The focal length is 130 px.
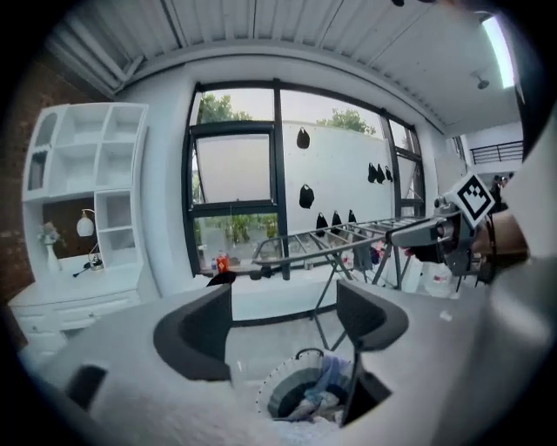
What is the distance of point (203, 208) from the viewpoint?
109.1 cm

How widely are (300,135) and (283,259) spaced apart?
130.9 centimetres

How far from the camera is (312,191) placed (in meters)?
1.33

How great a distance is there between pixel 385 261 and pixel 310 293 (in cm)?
73.3

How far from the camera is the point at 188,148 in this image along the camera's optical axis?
1.00 m

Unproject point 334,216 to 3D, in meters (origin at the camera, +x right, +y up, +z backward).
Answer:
(0.584, 0.047, -1.392)

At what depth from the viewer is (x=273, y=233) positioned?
1.32 m

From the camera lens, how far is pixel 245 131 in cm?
112.0

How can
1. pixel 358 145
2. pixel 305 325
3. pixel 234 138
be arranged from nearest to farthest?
pixel 305 325, pixel 234 138, pixel 358 145

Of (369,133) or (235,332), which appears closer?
(235,332)

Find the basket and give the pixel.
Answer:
(277, 395)

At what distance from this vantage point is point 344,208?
4.614 ft

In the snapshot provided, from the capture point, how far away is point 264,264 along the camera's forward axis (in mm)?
517

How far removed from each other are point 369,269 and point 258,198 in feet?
4.39

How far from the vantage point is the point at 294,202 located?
1.31 metres

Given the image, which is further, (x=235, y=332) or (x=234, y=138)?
(x=234, y=138)

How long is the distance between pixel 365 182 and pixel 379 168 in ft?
1.11

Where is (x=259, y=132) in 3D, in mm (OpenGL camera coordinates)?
(-221, 885, -1169)
